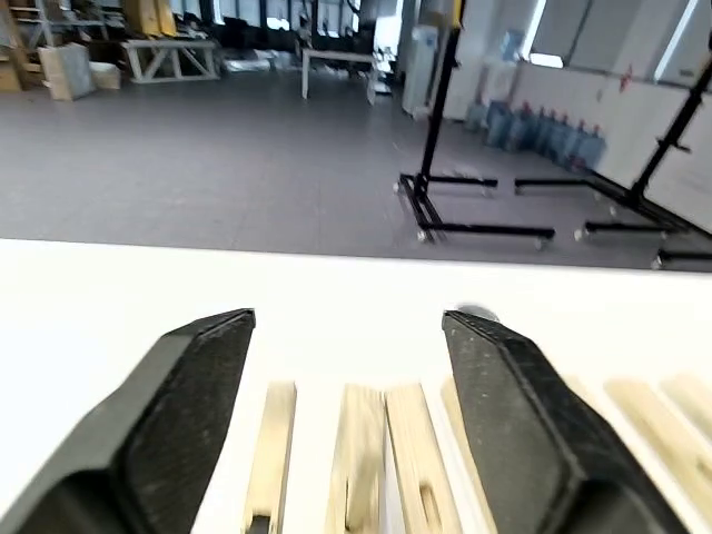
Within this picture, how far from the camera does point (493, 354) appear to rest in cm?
7.0

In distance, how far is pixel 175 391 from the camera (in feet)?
0.197

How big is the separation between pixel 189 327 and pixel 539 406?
0.234 feet

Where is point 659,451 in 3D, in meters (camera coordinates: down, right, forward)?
(0.145, 0.275, 0.303)

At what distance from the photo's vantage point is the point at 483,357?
0.073 metres

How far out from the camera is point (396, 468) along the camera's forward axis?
0.867 feet

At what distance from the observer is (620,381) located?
0.349 metres

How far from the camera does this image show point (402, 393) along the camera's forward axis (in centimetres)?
31.7

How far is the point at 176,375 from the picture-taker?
61 mm

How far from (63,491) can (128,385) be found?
0.018 m

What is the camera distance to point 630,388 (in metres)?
0.342

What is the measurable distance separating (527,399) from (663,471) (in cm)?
36.9

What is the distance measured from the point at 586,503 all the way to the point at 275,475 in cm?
25.8

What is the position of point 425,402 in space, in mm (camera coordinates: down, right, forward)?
(102, 64, 309)

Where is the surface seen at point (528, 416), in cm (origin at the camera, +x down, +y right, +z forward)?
(2.1, 2.9, 5.7)

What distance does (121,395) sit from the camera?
57 mm

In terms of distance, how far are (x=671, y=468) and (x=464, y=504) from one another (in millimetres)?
194

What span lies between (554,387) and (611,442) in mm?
11
